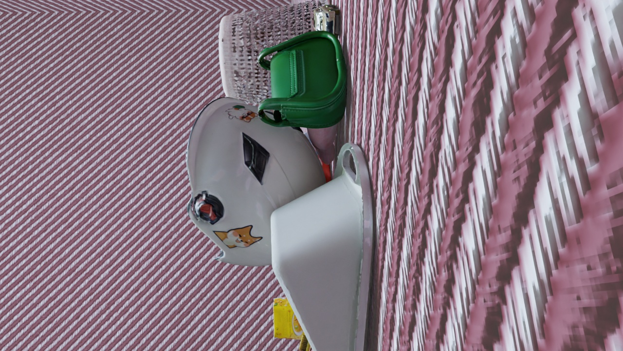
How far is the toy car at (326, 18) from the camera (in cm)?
66.5
